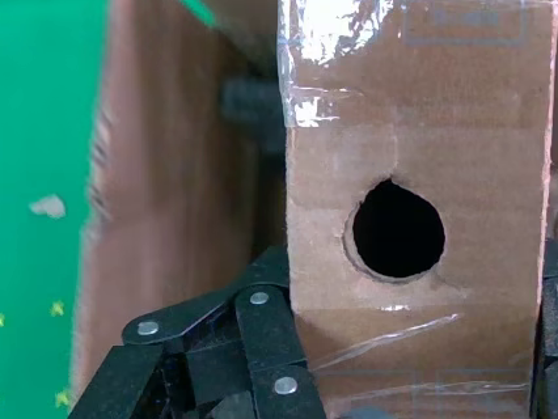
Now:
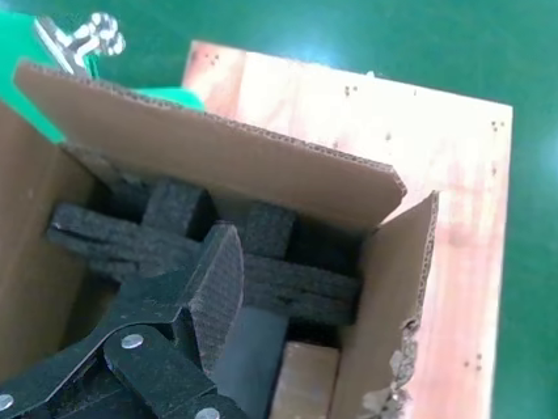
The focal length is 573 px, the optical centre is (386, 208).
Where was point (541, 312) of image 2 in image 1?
out of view
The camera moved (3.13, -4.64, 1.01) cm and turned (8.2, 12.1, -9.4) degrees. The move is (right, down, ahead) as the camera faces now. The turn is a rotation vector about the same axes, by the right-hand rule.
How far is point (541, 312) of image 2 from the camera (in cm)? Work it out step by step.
Match in image 1: out of view, so can't triangulate
Depth ≈ 53.8 cm
